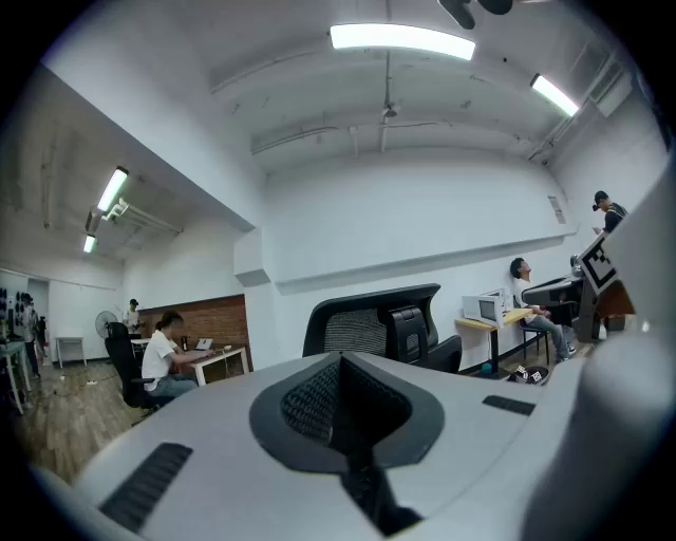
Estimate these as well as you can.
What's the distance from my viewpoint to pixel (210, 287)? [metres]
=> 2.00
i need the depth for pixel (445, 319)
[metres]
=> 1.58
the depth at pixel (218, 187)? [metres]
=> 1.14
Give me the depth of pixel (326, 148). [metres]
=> 1.84
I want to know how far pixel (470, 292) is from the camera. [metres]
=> 1.57
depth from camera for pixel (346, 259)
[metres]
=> 1.70
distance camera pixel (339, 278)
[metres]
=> 1.83
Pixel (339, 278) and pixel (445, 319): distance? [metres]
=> 1.32
